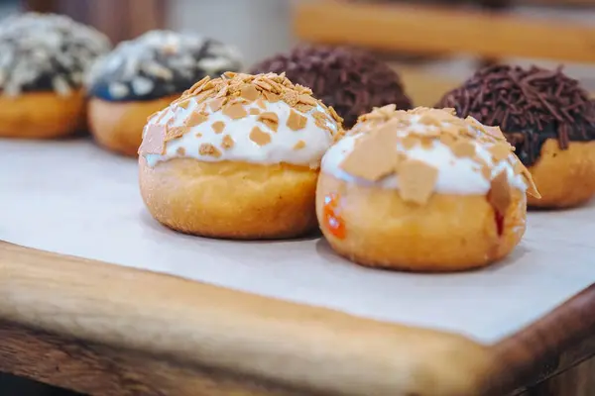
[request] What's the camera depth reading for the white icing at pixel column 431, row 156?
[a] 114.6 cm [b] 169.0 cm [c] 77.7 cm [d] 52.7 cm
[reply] [d]
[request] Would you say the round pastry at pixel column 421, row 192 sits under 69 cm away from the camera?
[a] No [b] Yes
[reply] [b]
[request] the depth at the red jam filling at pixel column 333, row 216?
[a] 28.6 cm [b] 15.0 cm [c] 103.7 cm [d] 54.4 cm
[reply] [d]
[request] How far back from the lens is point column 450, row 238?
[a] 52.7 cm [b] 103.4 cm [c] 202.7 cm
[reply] [a]
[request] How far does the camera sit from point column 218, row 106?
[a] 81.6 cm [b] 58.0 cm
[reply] [b]
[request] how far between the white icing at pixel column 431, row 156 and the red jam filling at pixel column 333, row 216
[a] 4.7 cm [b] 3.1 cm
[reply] [a]
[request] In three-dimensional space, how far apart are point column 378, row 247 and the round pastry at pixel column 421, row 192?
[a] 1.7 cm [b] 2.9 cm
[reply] [b]
